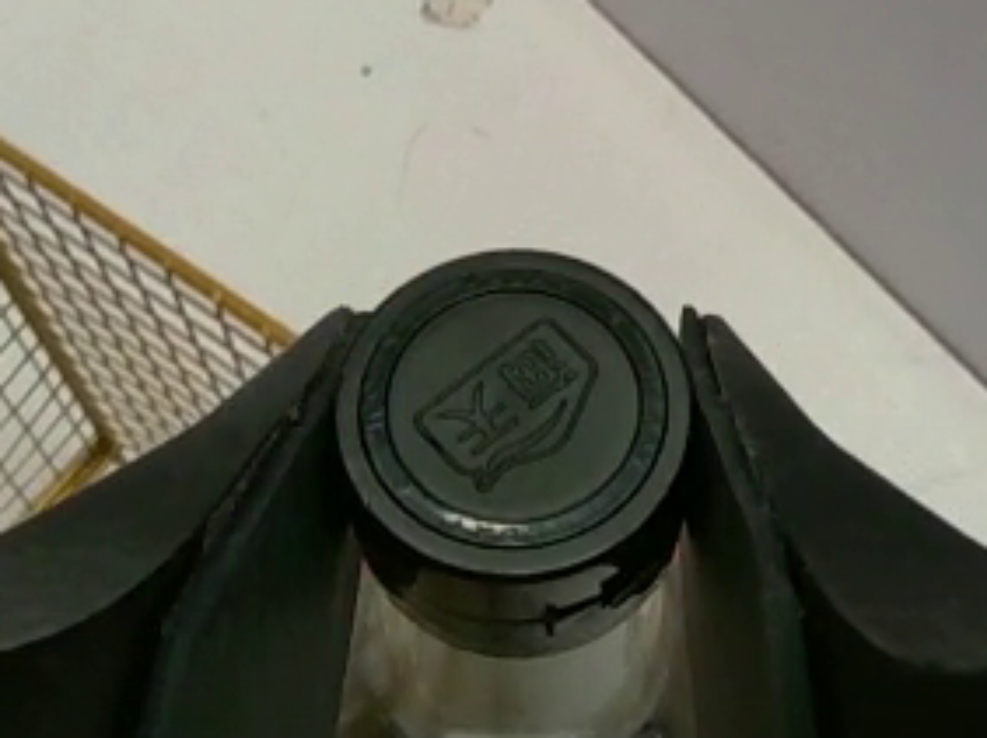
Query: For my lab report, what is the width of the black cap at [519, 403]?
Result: Around 2.8 cm
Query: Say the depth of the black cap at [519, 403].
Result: Around 11.6 cm
